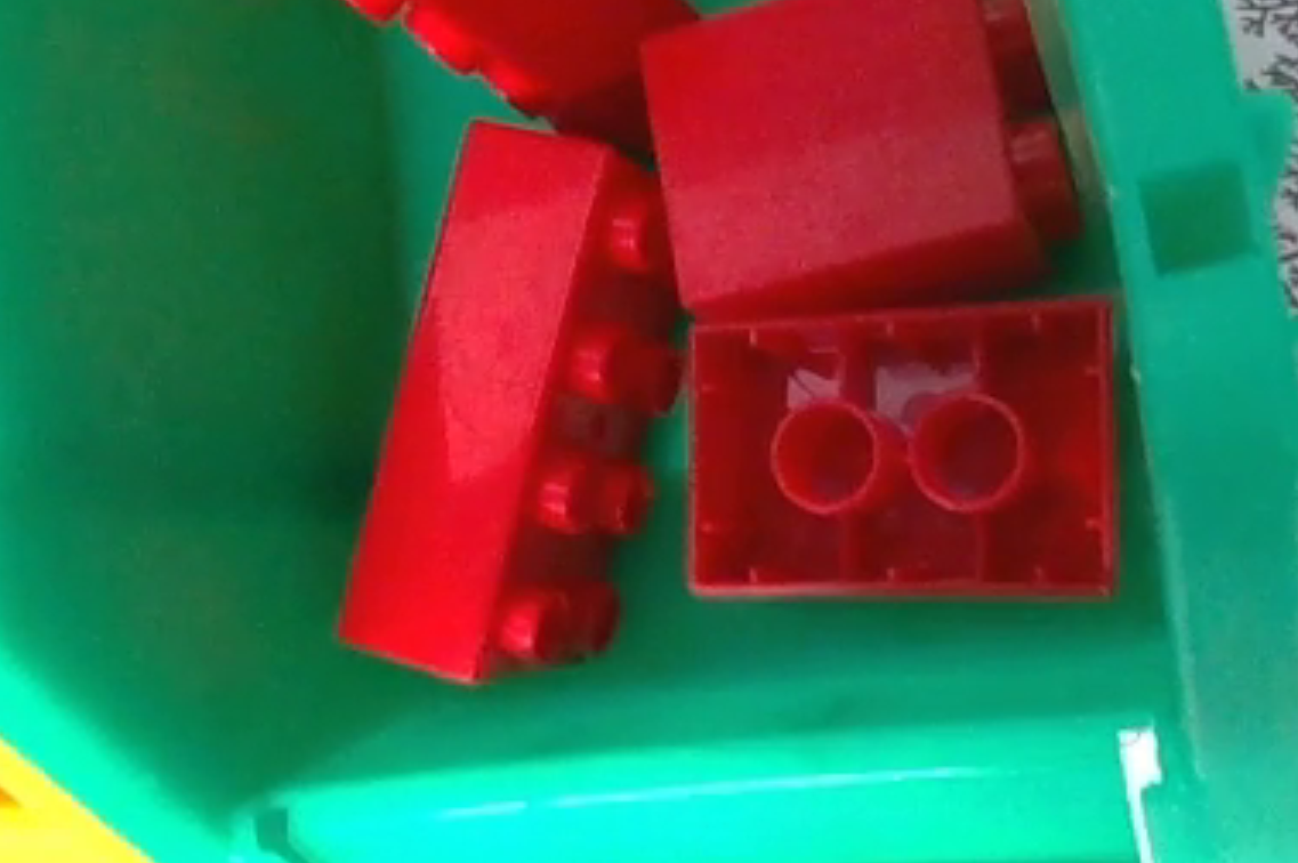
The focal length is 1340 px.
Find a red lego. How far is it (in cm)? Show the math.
Position in the image: (875, 453)
Edge pixels: (690, 446), (1114, 446)
Span in pixels = 1114 - 690 = 424 px
True span: about 4.8 cm
Distance = focal length * true span / span in pixels = 1340 * 4.8 / 424 = 15.2 cm
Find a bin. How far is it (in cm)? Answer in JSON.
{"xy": [159, 166], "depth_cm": 15.2}
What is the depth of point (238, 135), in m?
0.166
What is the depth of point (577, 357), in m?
0.156
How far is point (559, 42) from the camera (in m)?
0.150
